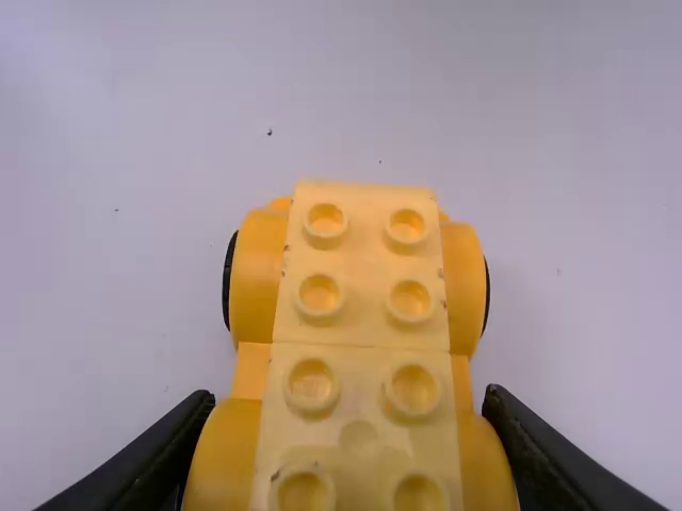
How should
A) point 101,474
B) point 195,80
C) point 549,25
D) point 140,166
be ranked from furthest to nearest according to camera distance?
point 549,25, point 195,80, point 140,166, point 101,474

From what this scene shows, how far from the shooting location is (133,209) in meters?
0.130

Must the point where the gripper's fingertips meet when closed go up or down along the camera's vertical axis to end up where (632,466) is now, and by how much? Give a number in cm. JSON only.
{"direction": "down", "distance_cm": 1.8}

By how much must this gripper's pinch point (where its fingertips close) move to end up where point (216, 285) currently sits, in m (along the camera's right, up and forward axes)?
(-0.037, 0.028, 0.025)

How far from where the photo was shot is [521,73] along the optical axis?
18.3 cm

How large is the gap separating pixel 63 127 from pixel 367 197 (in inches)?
4.91

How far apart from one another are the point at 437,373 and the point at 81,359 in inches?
3.61

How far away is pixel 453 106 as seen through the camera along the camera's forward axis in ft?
0.549

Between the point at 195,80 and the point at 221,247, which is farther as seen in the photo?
the point at 195,80

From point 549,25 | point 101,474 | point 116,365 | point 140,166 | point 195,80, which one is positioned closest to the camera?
point 101,474

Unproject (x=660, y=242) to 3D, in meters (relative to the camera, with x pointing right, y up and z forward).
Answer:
(0.110, 0.006, 0.143)

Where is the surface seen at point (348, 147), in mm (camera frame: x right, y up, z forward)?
(2, 41, 151)

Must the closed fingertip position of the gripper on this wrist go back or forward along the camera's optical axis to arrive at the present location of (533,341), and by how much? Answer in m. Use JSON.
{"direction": "forward", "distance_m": 0.026}

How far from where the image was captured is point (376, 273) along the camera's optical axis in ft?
0.240

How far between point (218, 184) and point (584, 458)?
0.121 metres

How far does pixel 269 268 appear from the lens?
83 mm

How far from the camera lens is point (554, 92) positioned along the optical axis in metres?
0.179

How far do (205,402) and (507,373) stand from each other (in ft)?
0.261

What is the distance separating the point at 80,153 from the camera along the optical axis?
13.9cm

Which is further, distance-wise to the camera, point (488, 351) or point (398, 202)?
point (488, 351)

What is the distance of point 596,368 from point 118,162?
161 millimetres

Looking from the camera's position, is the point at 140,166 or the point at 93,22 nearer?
the point at 140,166

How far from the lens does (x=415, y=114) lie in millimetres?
163

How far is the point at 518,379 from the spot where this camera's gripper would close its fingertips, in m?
0.052

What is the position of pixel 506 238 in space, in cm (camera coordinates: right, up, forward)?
(5.4, 0.7, 13.7)

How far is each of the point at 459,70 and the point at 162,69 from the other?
12.3cm

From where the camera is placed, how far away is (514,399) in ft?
0.271
